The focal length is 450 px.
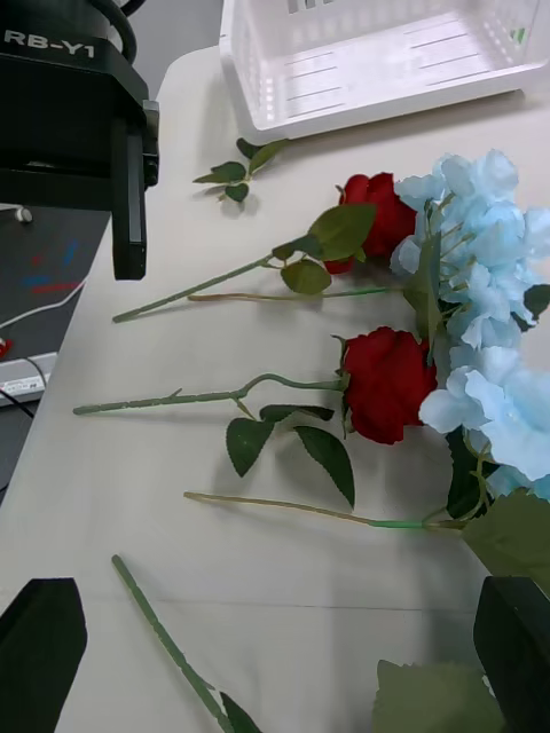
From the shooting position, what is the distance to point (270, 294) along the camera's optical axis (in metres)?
0.434

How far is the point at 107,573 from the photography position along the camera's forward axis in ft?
1.061

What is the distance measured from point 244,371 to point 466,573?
0.223m

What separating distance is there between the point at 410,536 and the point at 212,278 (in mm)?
307

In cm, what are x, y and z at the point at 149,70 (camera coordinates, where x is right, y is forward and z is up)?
(-58.0, 216.0, 144.5)

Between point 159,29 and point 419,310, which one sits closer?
point 419,310

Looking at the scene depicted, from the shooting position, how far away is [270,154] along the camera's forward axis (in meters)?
0.545

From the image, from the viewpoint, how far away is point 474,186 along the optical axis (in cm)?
29.6

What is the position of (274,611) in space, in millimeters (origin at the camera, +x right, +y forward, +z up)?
(3, 285, -155)

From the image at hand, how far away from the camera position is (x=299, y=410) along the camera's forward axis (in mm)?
342

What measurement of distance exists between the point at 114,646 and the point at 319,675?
0.136 meters

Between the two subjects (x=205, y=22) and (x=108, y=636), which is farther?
(x=205, y=22)

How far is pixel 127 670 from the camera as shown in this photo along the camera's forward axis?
11.25 inches

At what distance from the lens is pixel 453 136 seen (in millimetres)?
503

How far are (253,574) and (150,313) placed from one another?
27.5 centimetres

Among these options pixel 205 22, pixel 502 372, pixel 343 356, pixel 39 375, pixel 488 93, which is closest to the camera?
pixel 502 372

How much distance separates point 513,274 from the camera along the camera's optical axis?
0.988 feet

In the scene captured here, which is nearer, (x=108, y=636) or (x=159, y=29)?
(x=108, y=636)

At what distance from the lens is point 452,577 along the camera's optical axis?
272 millimetres

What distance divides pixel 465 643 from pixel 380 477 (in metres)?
0.107

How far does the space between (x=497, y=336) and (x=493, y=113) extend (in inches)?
14.15

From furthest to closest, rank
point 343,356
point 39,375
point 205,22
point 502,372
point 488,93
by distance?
point 205,22
point 39,375
point 488,93
point 343,356
point 502,372

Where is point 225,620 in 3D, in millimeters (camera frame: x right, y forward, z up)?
(-28, 289, -163)
